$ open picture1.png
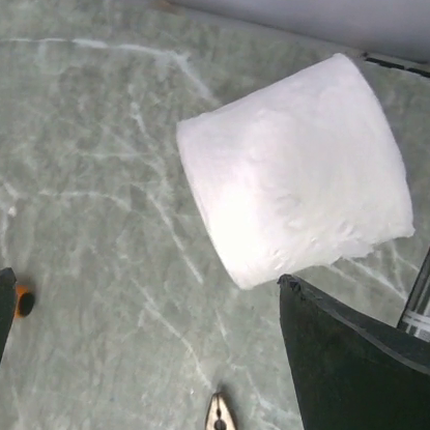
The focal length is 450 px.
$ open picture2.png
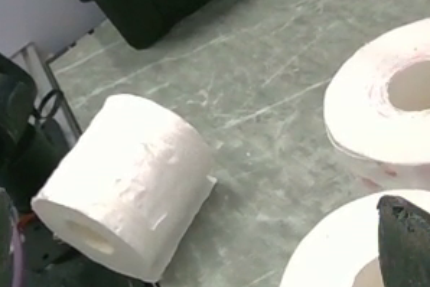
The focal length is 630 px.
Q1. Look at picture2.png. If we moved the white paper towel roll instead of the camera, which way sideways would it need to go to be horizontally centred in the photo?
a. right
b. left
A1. a

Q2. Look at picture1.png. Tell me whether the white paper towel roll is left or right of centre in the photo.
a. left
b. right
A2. b

